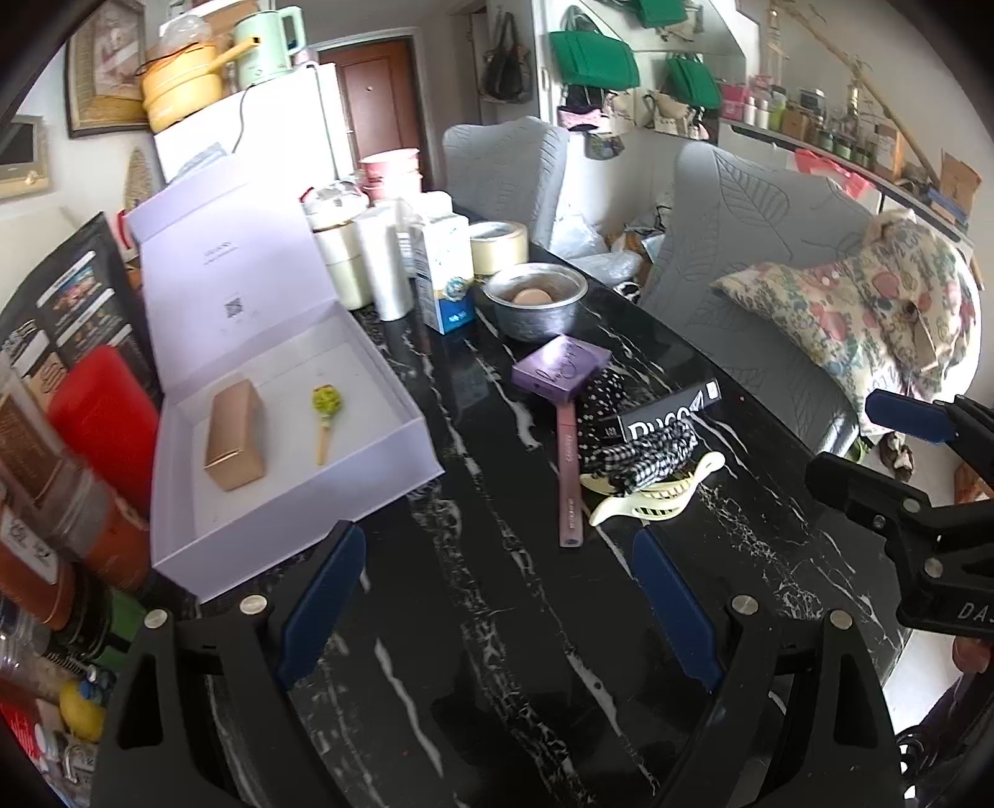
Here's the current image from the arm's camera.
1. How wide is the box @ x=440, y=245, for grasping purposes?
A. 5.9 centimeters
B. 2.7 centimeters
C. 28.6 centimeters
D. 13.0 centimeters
A. 5.9 centimeters
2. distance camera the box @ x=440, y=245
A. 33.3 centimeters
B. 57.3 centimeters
A. 33.3 centimeters
